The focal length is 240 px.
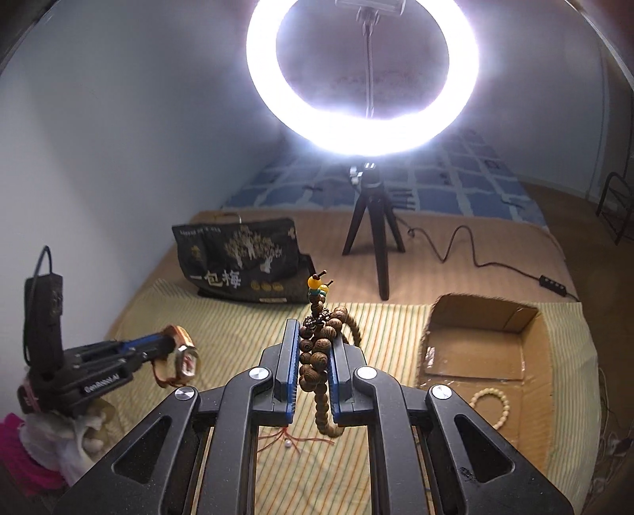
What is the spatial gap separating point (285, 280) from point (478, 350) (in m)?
0.288

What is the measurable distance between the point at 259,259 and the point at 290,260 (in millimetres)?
52

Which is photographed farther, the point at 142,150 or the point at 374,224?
the point at 142,150

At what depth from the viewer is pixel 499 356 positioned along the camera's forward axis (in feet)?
0.772

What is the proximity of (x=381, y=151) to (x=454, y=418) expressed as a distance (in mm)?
277

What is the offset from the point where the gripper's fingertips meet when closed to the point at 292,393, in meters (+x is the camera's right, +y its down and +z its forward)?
(-0.008, 0.008, -0.054)

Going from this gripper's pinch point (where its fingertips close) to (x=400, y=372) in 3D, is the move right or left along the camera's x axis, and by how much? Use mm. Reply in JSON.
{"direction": "right", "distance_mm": 110}

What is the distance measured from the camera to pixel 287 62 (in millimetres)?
195

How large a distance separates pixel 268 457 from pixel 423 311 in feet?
0.946

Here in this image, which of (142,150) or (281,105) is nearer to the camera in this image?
(281,105)

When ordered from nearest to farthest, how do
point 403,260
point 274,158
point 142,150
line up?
point 403,260 → point 142,150 → point 274,158

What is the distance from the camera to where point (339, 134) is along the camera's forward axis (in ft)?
0.828

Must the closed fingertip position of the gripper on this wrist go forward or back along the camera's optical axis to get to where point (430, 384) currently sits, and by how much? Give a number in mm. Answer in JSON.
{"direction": "forward", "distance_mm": 114}

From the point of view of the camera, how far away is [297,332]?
0.360 feet

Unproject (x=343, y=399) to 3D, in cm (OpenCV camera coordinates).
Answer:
(1.0, 4.5, 7.1)

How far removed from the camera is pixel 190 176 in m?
0.624

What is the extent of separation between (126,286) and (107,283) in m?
0.057

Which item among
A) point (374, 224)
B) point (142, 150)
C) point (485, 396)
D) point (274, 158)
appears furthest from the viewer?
point (274, 158)

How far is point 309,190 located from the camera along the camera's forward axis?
2.255 feet

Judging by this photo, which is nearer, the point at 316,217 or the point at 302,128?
the point at 302,128

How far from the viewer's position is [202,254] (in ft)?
1.240

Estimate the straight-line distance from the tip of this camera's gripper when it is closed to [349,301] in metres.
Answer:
0.252

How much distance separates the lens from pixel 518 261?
343 mm

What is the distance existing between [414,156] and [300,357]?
2.911 feet

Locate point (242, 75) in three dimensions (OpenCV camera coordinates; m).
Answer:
(-0.270, -0.732, 0.712)

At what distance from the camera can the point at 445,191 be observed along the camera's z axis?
57.7 cm

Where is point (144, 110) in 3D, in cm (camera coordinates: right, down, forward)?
(-42.5, -38.9, 41.8)
